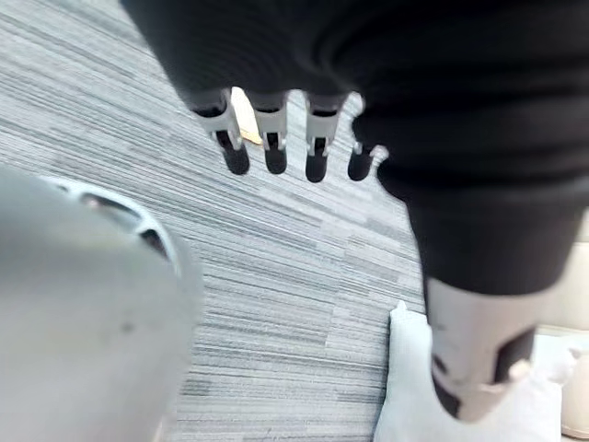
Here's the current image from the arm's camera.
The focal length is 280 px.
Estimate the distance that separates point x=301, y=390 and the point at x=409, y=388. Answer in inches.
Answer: Approximately 10.0 inches.
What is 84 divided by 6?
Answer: 84 divided by 6 is 14.
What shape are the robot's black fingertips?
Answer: They are narrow with rounded ends.
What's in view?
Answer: A black and grey robot hand, a blurry grey object, a striped grey surface, a soft white item and some beige things are in view.
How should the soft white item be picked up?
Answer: Pinch a fold gently.
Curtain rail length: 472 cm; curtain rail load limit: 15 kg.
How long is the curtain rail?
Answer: The curtain rail is 472 cm long.
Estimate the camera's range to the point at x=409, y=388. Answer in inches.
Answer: Approximately 24.9 inches.
